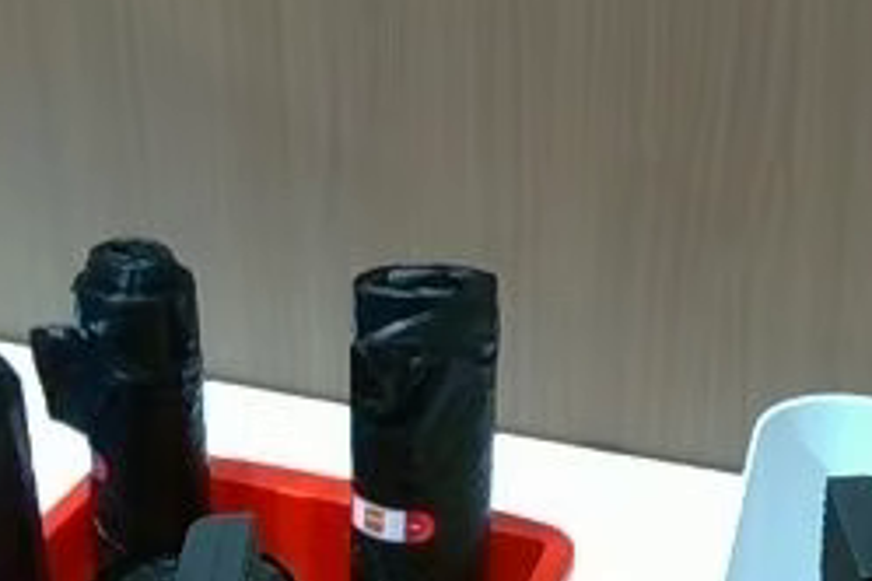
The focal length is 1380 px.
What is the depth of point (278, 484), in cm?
48.7
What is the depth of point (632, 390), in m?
0.633
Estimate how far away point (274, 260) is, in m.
0.672
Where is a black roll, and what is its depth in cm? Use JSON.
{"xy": [421, 365], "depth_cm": 41.4}
